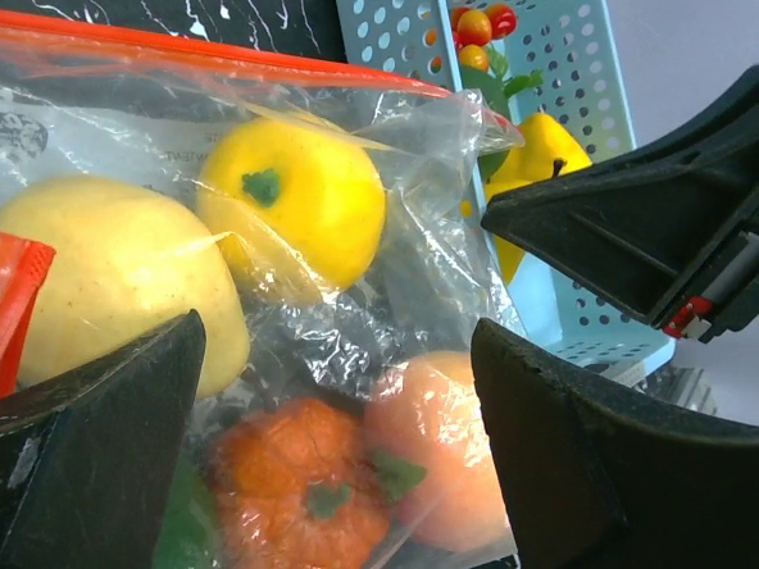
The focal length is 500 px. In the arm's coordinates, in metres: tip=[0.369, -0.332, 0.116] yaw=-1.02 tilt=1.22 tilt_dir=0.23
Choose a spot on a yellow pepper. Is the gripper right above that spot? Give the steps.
Yellow pepper: at (558, 162)
Spot straight below the gripper: (192, 345)
Gap right in the picture ≈ 0.176 m
Gap up in the picture ≈ 0.110 m
Picture right, in the arm's axes = (cos(yaw), sin(yaw)) = (cos(-1.02), sin(-1.02)) = (0.523, -0.852)
Picture up, in the arm's axes = (-sin(yaw), cos(yaw)) = (0.852, 0.523)
Move = gap right * picture right + gap up * picture up = 0.176 * (0.523, -0.852) + 0.110 * (0.852, 0.523) = (0.186, -0.092) m
New position = tip + move = (0.369, -0.332) + (0.186, -0.092) = (0.555, -0.424) m
Distance to move = sqrt(0.186^2 + (-0.092)^2) = 0.208 m
Lined up (within 0.02 m)? 0.208 >= 0.02, so no
